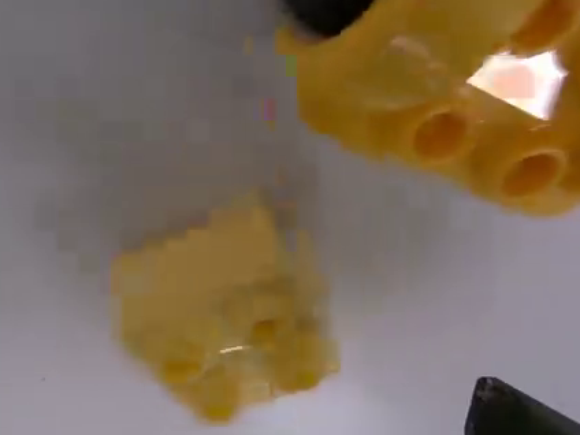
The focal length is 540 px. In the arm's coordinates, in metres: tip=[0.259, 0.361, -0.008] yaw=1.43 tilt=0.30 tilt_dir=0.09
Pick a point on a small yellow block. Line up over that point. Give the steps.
Small yellow block: at (216, 309)
Where the gripper would land: (212, 377)
Offset right in the picture ≈ 0.002 m
Offset up in the picture ≈ 0.013 m
Picture right, in the arm's axes = (cos(yaw), sin(yaw)) = (cos(1.43), sin(1.43)) = (0.140, 0.990)
Picture up, in the arm's axes = (-sin(yaw), cos(yaw)) = (-0.990, 0.140)
Move = offset right · picture right + offset up · picture up = 0.002 · (0.140, 0.990) + 0.013 · (-0.990, 0.140) = (-0.013, 0.004) m
Goal = tip + move = (0.259, 0.361) + (-0.013, 0.004) = (0.246, 0.365) m
Length of the move = √((-0.013)² + 0.004²) = 0.014 m
Lined up already (within 0.02 m)? 0.014 < 0.02, so yes
